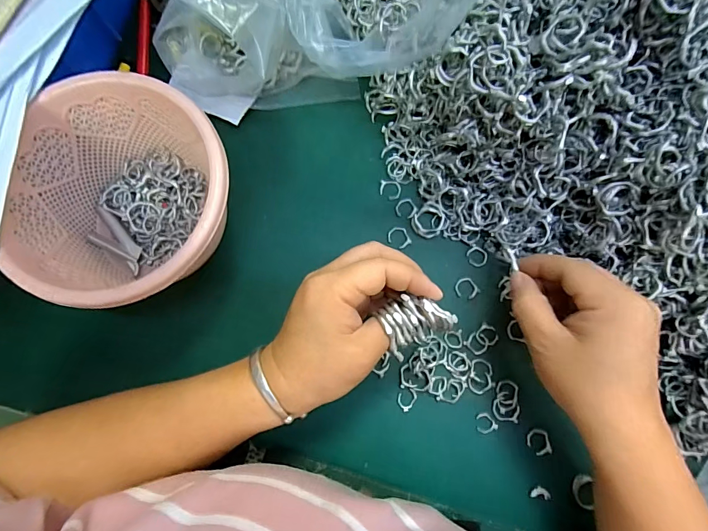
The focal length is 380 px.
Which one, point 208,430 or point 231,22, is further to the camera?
point 231,22

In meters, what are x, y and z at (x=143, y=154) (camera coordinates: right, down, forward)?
(-0.172, -0.091, 0.315)

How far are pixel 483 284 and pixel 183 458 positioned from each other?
9.57 inches

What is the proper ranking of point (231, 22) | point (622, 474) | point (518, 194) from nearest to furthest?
point (622, 474) < point (231, 22) < point (518, 194)

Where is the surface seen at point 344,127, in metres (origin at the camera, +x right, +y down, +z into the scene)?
(-0.008, -0.123, 0.344)

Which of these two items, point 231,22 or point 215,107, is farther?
point 215,107

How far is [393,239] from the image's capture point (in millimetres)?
323

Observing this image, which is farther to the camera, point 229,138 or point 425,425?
point 229,138

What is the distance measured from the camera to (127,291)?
0.226 m

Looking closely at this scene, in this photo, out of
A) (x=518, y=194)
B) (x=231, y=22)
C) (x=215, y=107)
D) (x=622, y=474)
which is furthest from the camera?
(x=215, y=107)

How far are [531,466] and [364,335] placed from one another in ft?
0.602

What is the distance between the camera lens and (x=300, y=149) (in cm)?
34.5

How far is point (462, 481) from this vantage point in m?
0.290

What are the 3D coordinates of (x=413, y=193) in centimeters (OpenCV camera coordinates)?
(5.1, -6.1, 32.8)

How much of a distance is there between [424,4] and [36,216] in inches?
12.17

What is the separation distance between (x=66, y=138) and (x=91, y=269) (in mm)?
94

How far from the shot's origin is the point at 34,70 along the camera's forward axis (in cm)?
24.0

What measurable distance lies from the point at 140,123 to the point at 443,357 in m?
0.293

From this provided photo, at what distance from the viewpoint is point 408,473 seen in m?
0.290

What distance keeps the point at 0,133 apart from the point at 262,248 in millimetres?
177

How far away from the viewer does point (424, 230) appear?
12.53 inches

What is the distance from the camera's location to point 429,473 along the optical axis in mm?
290

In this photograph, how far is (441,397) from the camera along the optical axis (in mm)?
299
